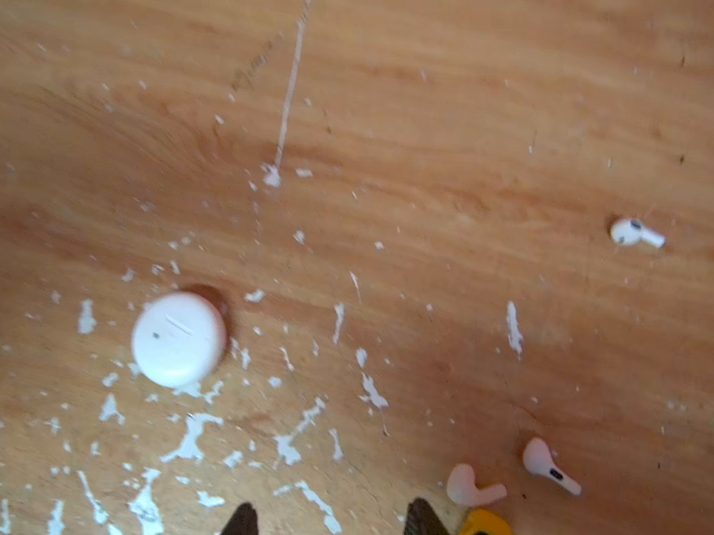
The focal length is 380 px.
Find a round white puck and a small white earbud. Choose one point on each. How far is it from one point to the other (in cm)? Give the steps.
Round white puck: at (178, 338), depth: about 20.4 cm
Small white earbud: at (630, 233), depth: about 23.0 cm
Gap in the image plane: about 26.9 cm
Depth gap = 23.0 - 20.4 = 2.6 cm
Distance = sqrt(gap in the image plane^2 + depth gap^2) = sqrt(26.9^2 + 2.6^2) = 27.0 cm
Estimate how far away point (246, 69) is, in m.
0.28
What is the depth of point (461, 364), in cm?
21.9
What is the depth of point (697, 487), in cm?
20.0
